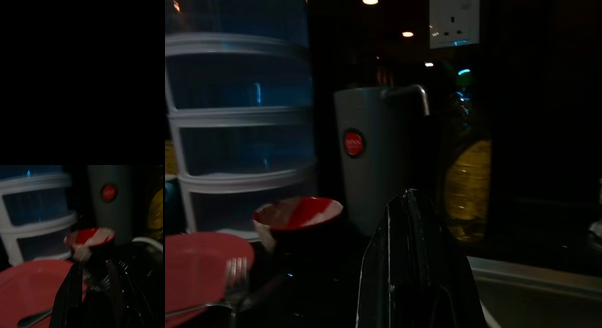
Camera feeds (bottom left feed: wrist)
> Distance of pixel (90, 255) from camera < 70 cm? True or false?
True.
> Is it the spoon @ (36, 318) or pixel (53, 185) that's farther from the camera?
Pixel (53, 185) sits farther back.
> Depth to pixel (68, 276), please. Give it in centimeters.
8.6 cm or so.
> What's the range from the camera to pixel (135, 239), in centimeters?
Estimated at 45.6 cm.
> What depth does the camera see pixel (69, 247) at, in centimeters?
Depth: 33.2 cm.
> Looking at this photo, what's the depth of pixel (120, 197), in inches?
The depth is 14.9 in.
